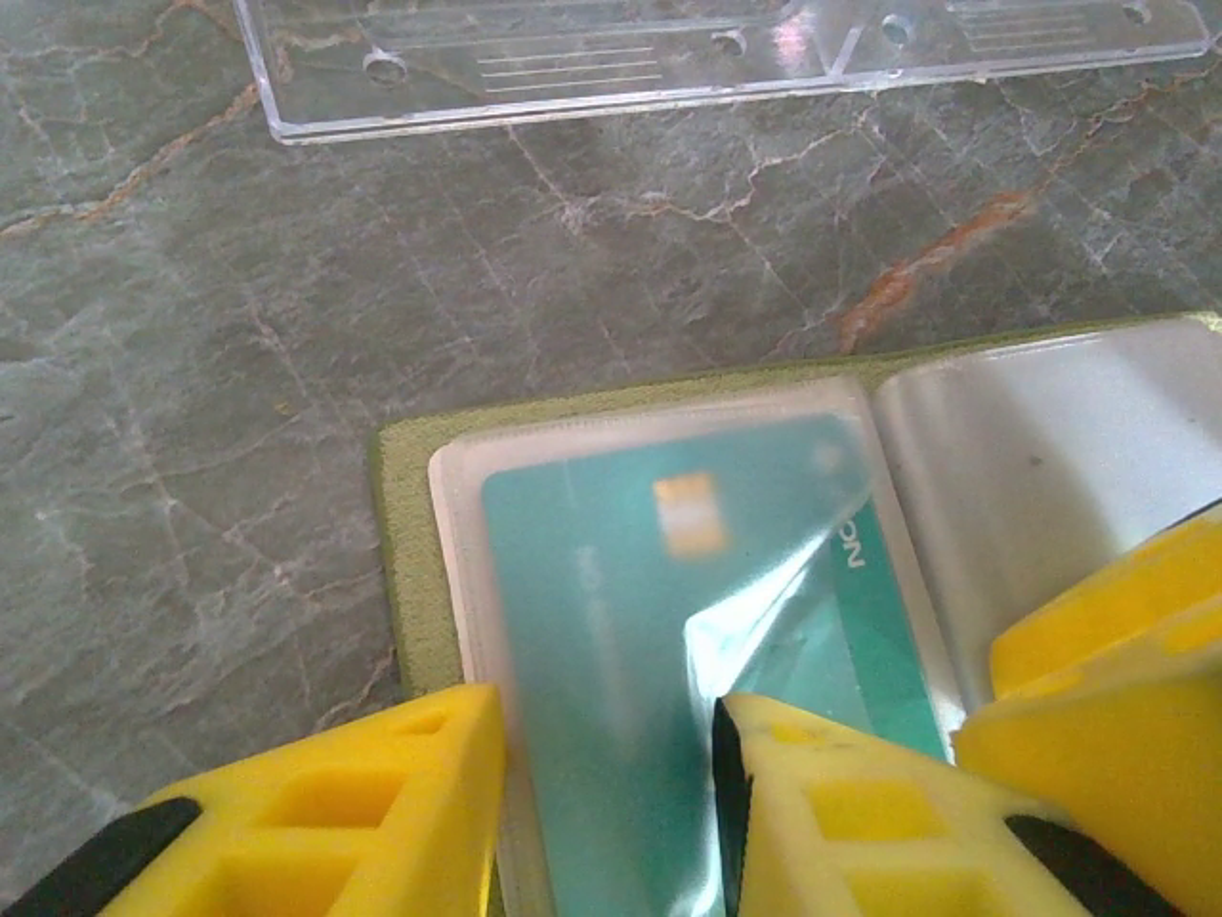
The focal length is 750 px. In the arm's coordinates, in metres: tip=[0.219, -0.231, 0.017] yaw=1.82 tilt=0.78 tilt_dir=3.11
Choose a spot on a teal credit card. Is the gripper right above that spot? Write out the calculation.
Teal credit card: at (611, 574)
Going straight down, the gripper lands at: (607, 737)
Gap right in the picture: about 0.000 m
Gap up in the picture: about 0.021 m
Picture right, in the arm's axes = (cos(yaw), sin(yaw)) = (cos(1.82), sin(1.82)) = (-0.247, 0.969)
Picture up, in the arm's axes = (-sin(yaw), cos(yaw)) = (-0.969, -0.247)
Move = gap right * picture right + gap up * picture up = 0.000 * (-0.247, 0.969) + 0.021 * (-0.969, -0.247) = (-0.020, -0.005) m
Target = tip + move = (0.219, -0.231) + (-0.020, -0.005) = (0.199, -0.236) m
Length of the move = sqrt((-0.020)^2 + (-0.005)^2) = 0.021 m
Lined up (within 0.02 m)? 0.021 >= 0.02, so no
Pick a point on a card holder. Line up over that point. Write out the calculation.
Card holder: at (411, 554)
Going straight down, the gripper lands at: (607, 737)
Gap right in the picture: about -0.026 m
Gap up in the picture: about 0.023 m
Picture right, in the arm's axes = (cos(yaw), sin(yaw)) = (cos(1.82), sin(1.82)) = (-0.247, 0.969)
Picture up, in the arm's axes = (-sin(yaw), cos(yaw)) = (-0.969, -0.247)
Move = gap right * picture right + gap up * picture up = -0.026 * (-0.247, 0.969) + 0.023 * (-0.969, -0.247) = (-0.016, -0.031) m
Target = tip + move = (0.219, -0.231) + (-0.016, -0.031) = (0.203, -0.262) m
Length of the move = sqrt((-0.016)^2 + (-0.031)^2) = 0.035 m
Lined up already (within 0.02 m)? 0.035 >= 0.02, so no
